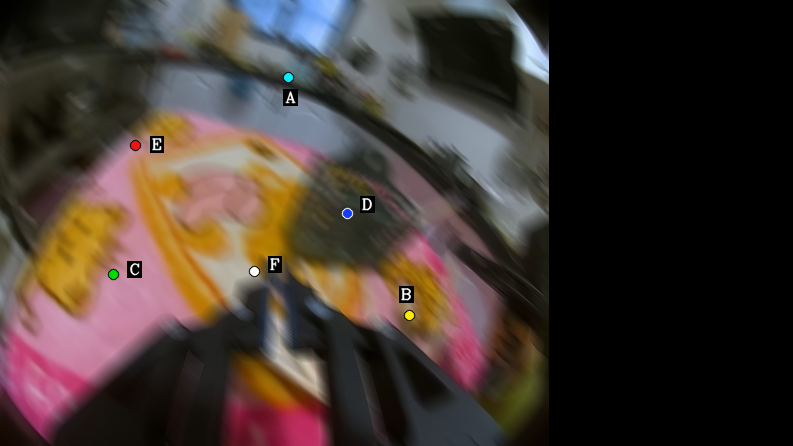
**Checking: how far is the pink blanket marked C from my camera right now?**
163 millimetres

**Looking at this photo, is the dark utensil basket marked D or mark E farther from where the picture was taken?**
mark E

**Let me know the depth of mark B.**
257 millimetres

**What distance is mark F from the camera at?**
239 millimetres

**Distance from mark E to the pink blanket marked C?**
303 millimetres

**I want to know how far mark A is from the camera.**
1557 millimetres

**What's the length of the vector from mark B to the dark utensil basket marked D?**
208 millimetres

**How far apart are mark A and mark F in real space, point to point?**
1855 millimetres

